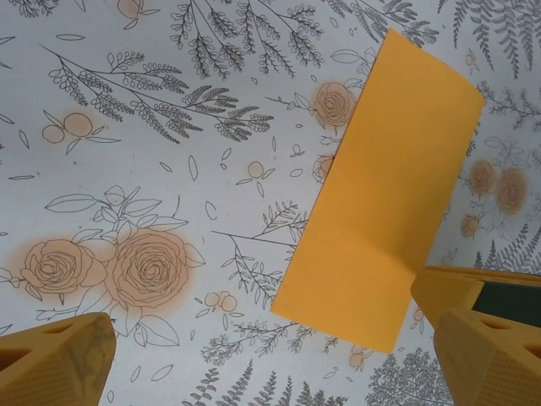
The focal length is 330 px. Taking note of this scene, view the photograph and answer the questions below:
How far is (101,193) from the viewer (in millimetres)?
159

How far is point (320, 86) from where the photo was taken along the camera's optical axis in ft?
0.654

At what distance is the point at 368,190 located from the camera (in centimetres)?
22.0

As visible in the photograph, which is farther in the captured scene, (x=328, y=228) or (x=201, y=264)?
(x=328, y=228)

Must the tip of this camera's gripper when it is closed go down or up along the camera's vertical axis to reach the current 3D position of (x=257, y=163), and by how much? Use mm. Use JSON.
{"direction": "up", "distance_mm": 57}

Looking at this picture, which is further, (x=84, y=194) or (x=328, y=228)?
(x=328, y=228)

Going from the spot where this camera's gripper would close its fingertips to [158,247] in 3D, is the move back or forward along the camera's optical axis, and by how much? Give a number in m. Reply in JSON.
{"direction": "forward", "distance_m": 0.078}

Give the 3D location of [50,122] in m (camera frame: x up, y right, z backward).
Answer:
(0.036, -0.098, -0.148)

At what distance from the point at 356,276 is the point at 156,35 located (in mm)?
184

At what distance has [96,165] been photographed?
15.7 cm

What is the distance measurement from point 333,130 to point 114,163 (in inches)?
4.96

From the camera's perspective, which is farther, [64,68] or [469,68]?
[469,68]

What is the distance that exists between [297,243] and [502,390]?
13.9 centimetres

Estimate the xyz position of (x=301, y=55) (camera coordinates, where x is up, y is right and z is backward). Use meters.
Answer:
(0.086, 0.020, -0.193)

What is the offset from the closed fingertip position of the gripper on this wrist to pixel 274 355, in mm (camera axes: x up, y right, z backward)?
(-59, 3, -111)

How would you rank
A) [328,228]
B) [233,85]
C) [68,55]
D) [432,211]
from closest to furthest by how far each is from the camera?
1. [68,55]
2. [233,85]
3. [328,228]
4. [432,211]

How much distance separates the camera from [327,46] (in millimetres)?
199

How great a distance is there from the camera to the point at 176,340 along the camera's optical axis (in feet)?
0.590

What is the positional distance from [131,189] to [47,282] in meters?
0.058

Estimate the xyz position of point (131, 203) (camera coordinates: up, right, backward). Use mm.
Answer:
(0, -67, -165)

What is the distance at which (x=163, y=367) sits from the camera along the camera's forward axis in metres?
0.178

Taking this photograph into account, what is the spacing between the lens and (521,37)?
265 millimetres

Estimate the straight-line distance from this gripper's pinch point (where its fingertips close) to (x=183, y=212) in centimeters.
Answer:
9.8

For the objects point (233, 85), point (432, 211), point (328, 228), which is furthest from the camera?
point (432, 211)

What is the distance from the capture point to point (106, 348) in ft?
0.298

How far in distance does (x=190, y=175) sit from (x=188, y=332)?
0.086 m

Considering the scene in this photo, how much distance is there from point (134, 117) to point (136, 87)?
0.048 feet
